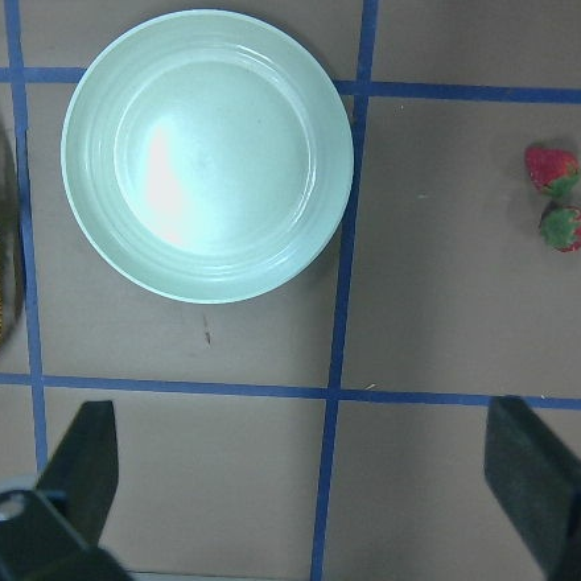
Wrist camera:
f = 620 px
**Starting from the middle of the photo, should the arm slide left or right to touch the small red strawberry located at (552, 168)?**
right

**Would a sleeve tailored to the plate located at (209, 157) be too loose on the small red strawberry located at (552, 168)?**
yes

